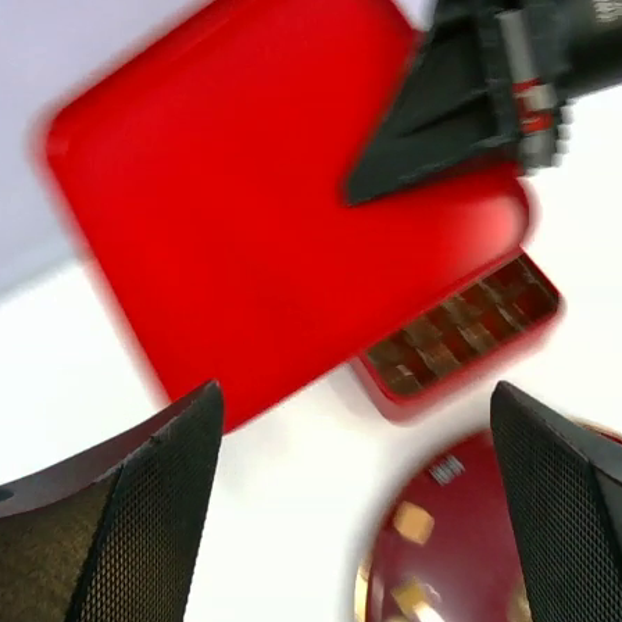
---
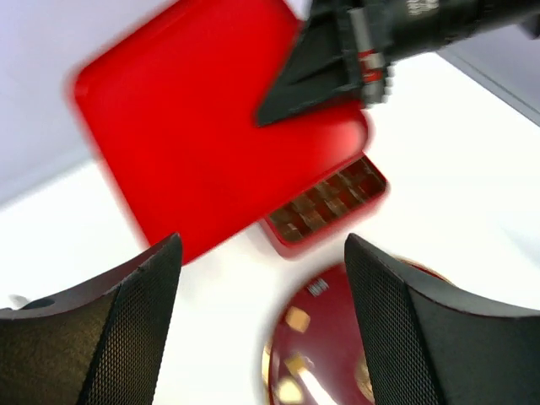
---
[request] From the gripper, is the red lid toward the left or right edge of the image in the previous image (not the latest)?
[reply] left
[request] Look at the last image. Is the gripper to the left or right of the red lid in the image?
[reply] right
